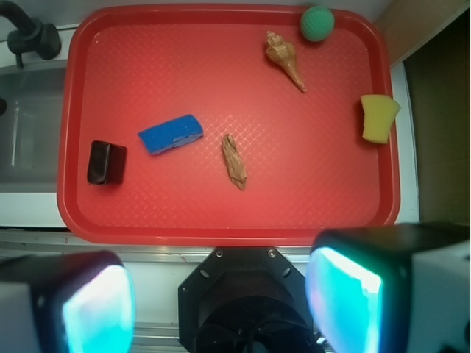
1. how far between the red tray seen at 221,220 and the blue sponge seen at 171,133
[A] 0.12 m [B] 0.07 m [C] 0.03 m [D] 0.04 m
A
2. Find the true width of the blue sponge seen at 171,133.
0.03 m
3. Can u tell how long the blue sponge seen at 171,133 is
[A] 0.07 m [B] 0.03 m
A
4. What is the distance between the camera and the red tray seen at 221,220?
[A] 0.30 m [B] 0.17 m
A
